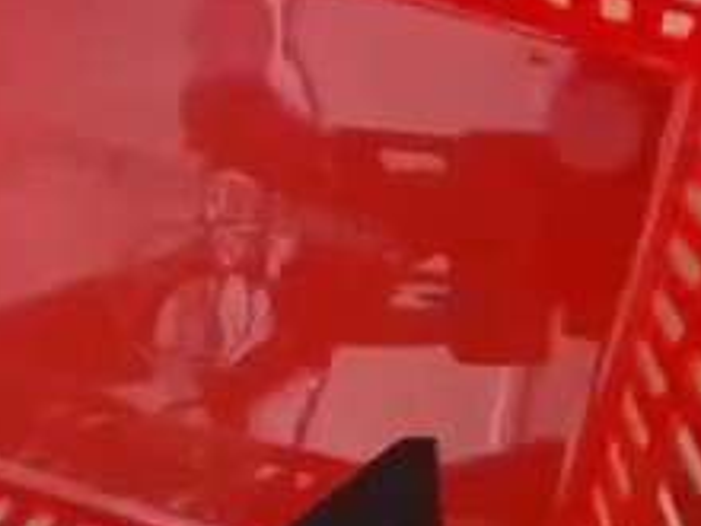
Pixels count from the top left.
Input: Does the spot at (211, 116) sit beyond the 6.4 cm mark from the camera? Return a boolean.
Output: true
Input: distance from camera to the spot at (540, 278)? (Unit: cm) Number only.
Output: 13.5
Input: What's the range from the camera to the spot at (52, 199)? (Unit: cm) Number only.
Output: 14.9
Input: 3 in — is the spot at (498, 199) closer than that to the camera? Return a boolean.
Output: false
